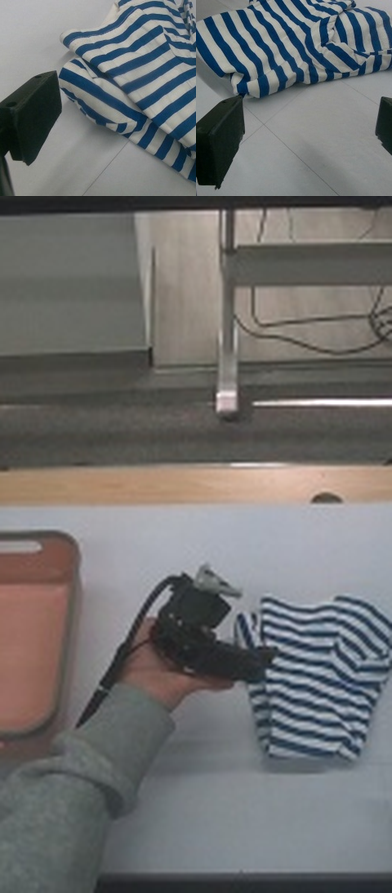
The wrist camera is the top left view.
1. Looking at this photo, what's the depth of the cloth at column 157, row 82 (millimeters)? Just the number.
164
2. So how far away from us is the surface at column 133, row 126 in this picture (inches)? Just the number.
6.0
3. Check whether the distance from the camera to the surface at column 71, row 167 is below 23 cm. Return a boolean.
True
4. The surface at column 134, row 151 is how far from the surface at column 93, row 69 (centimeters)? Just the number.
8.5
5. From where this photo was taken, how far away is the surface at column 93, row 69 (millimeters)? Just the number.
163
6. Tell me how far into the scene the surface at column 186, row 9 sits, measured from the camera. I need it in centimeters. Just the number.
21.7
